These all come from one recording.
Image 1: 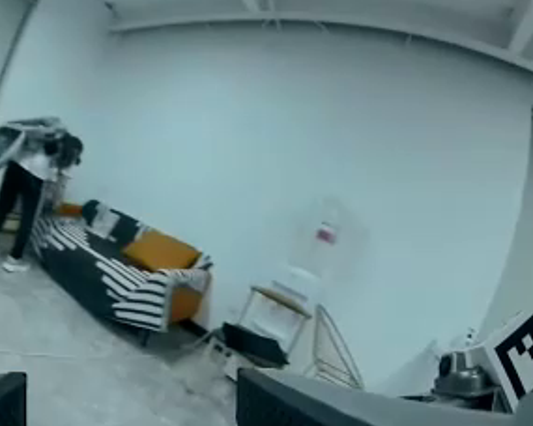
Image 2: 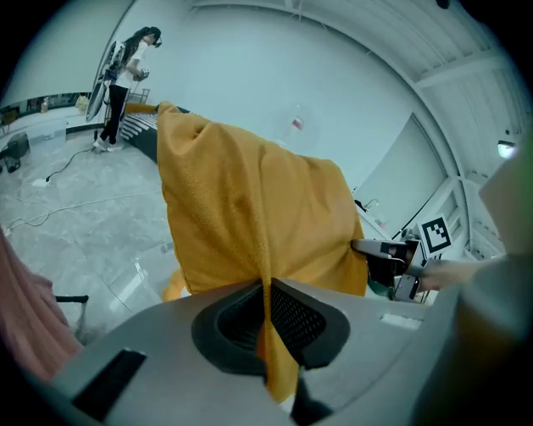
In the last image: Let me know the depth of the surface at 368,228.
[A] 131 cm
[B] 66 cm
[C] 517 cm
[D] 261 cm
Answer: A
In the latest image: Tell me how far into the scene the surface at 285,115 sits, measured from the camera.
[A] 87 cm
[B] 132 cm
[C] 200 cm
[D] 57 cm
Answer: B
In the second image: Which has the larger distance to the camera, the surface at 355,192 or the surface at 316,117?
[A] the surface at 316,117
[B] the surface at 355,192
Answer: B
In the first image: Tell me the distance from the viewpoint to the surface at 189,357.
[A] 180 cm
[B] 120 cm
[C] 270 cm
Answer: A
